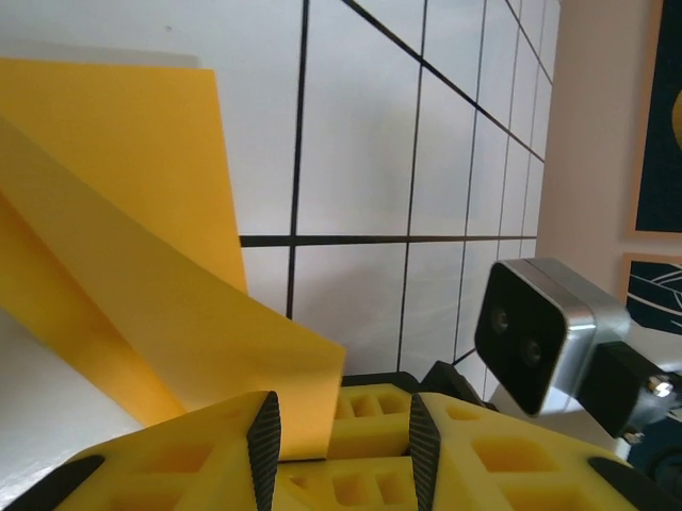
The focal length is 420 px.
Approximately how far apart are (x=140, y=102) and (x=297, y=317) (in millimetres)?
96

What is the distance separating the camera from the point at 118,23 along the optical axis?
10.1cm

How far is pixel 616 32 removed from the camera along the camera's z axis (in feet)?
1.850

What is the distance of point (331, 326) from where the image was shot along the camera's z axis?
19.0cm

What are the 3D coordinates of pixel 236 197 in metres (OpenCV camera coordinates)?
(-0.033, -0.020, 0.137)

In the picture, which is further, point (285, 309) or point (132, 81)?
point (285, 309)

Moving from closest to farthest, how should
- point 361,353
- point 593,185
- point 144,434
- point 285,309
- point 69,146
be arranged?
1. point 144,434
2. point 69,146
3. point 285,309
4. point 361,353
5. point 593,185

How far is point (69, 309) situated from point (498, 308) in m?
0.137

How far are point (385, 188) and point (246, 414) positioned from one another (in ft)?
0.517

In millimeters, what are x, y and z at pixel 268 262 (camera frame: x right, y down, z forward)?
(-26, 2, 152)

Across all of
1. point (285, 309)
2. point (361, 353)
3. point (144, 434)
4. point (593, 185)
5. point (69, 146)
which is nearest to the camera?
point (144, 434)

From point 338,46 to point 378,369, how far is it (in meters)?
0.162

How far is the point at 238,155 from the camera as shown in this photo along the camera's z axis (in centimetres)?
13.6

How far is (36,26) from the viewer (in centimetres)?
8.8

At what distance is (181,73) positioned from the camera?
0.376ft

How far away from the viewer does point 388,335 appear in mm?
236

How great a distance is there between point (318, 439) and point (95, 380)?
0.063 meters

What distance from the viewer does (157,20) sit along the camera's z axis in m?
0.109

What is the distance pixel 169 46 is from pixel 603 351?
0.152 meters

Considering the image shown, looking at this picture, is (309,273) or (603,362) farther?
(309,273)

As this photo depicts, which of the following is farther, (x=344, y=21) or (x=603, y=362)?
(x=344, y=21)

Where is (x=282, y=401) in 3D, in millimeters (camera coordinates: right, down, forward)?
(-15, 39, 115)

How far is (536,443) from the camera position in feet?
0.222

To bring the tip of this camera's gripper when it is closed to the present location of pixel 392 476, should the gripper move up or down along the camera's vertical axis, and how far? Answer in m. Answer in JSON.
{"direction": "down", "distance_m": 0.031}

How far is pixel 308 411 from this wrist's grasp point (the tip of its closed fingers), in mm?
28

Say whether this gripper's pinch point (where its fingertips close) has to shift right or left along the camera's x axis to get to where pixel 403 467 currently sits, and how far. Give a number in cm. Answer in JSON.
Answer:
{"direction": "right", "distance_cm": 1.8}

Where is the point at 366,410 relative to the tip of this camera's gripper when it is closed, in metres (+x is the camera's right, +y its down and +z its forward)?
(0.008, 0.022, 0.060)
